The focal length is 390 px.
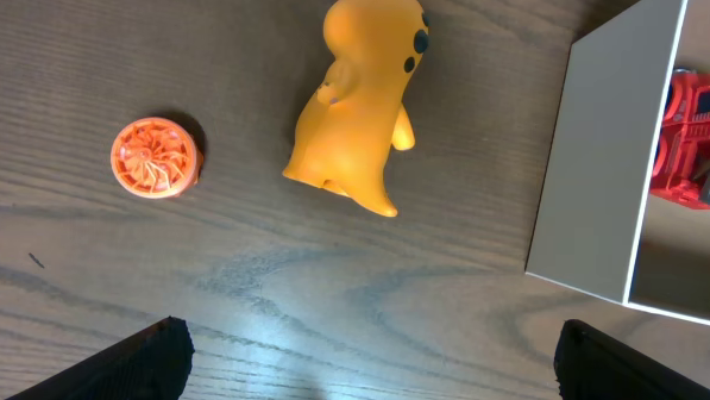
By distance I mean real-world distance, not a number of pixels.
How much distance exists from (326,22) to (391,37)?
0.047 metres

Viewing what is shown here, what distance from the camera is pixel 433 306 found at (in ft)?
0.952

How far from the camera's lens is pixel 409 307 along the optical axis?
28.9 centimetres

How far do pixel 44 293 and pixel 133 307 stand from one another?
0.058m

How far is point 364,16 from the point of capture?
8.84 inches

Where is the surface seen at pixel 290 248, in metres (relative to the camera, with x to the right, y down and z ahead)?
(-0.046, 0.035, 0.281)

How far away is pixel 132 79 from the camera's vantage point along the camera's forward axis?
27.3 centimetres

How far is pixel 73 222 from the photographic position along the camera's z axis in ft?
0.882

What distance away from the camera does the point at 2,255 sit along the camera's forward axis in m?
0.265

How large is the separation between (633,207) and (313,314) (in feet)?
0.697

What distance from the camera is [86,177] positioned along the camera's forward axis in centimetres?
27.0

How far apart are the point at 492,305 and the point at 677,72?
0.707ft

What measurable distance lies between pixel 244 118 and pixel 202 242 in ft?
0.304

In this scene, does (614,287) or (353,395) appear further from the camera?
(353,395)

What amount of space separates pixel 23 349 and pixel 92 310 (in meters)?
0.050

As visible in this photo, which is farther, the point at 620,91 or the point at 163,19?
the point at 163,19

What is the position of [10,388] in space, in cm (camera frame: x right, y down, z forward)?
(-23.1, 12.7, 26.5)

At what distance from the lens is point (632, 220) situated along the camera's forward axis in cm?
19.6

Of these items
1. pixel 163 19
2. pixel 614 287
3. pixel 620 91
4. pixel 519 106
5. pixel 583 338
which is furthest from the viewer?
pixel 519 106

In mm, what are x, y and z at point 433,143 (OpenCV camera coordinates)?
(59, -43, 291)

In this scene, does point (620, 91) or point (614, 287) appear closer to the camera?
point (614, 287)

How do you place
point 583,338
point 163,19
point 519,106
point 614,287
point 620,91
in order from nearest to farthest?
1. point 583,338
2. point 614,287
3. point 620,91
4. point 163,19
5. point 519,106

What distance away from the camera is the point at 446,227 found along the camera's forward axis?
0.291 metres
